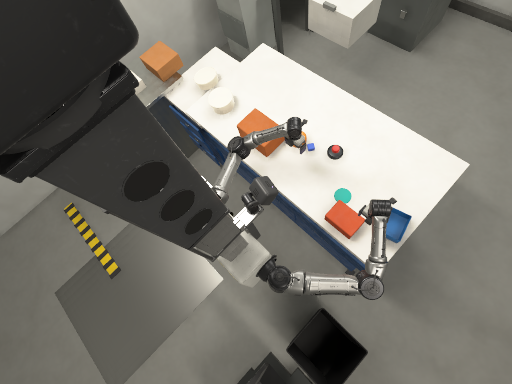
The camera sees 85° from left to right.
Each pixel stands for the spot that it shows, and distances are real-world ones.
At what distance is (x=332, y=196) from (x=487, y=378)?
1.703 m

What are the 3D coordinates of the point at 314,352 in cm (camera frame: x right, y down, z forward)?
(44.7, 122.5, 211.7)

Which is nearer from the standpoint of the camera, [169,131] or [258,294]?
[258,294]

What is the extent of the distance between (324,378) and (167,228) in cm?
199.7

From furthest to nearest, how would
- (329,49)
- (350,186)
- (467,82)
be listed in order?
(329,49)
(467,82)
(350,186)

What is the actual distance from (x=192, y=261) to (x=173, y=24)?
2.413 meters

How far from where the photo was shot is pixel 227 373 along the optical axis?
2.166m

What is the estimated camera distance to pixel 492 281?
211.0 centimetres

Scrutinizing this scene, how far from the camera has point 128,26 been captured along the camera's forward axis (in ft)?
0.825

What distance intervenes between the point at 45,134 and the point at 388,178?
5.583 ft

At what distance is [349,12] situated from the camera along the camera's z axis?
6.384 ft

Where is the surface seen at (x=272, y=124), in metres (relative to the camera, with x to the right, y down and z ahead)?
(0.105, -0.429, 1.761)

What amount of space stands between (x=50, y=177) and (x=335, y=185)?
1.545 m

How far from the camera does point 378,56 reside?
3068 mm

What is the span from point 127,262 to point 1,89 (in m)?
2.734

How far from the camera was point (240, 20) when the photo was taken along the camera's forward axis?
2.825m

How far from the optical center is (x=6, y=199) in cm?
278.0

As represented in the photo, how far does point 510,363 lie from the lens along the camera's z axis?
191.4cm

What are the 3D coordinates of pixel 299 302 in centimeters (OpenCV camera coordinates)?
(35.6, 90.5, 227.1)

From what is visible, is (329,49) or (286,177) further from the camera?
(329,49)

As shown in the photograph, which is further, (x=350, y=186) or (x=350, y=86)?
(x=350, y=86)

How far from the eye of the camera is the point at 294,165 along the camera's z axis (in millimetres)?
1785

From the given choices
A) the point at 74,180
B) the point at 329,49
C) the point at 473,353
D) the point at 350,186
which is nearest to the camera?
the point at 74,180
